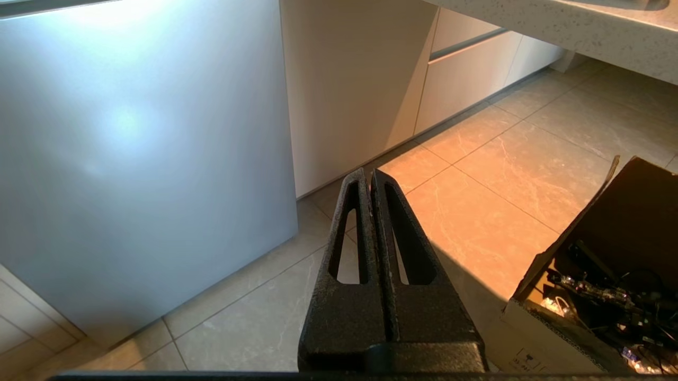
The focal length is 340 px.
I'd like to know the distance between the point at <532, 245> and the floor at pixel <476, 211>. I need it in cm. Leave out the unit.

20.9

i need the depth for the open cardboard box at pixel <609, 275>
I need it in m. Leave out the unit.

0.938

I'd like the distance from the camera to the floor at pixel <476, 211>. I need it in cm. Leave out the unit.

124.4

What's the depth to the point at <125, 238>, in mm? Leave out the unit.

717

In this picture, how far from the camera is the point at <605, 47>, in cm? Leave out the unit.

33.0

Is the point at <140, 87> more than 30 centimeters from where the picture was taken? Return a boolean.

true

